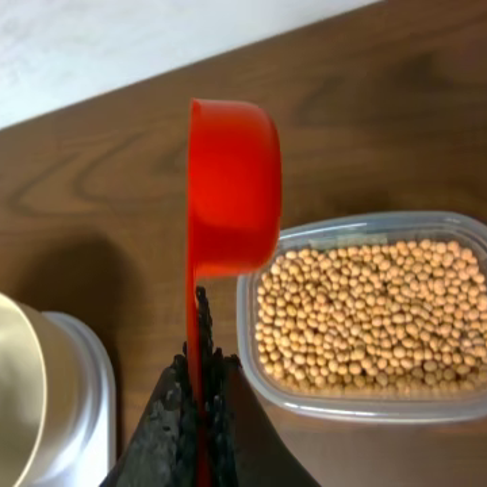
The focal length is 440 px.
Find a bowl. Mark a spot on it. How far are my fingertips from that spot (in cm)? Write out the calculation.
Where the fingertips would meet: pixel (188, 402), depth: about 9.5 cm
Bowl: pixel (375, 229), depth: about 27.1 cm
Forward = object depth - fingertip depth = 27.1 - 9.5 = 17.6 cm
Right of the fingertips: about 11.5 cm
Down from the fingertips: about -4.2 cm
Total distance = sqrt(forward^2 + right^2 + down^2) = sqrt(17.6^2 + 11.5^2 + (-4.2)^2) = 21.4 cm
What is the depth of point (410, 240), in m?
0.27
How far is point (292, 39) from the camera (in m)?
0.41
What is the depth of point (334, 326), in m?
0.28
